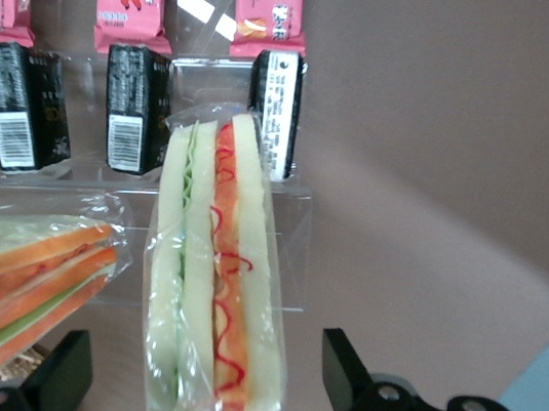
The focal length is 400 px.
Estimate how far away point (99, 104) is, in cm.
35.9
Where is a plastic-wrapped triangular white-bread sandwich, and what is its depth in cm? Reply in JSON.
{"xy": [216, 363], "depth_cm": 14.7}
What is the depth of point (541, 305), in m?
0.41
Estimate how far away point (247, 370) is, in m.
0.14
